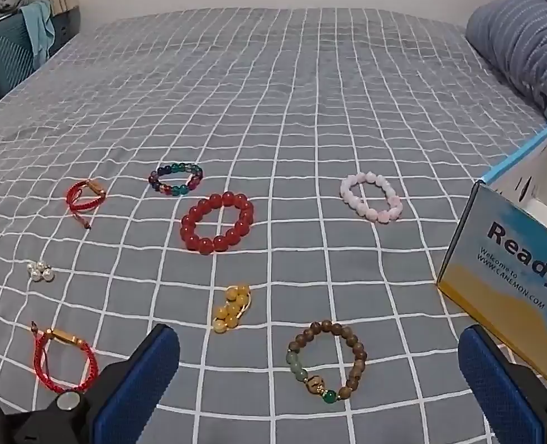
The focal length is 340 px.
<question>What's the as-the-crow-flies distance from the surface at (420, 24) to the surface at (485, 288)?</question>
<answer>107.7 cm</answer>
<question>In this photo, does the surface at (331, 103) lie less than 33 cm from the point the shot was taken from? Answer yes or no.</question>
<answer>no</answer>
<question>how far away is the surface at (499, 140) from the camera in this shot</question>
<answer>47.6 cm</answer>
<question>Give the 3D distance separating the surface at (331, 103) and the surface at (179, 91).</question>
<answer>30.0 cm</answer>
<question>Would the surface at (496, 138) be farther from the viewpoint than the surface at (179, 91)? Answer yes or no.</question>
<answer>no</answer>
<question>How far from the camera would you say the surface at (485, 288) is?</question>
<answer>22.5 cm</answer>
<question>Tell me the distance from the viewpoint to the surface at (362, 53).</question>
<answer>82.0 cm</answer>
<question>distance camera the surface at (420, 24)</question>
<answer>95.1 cm</answer>
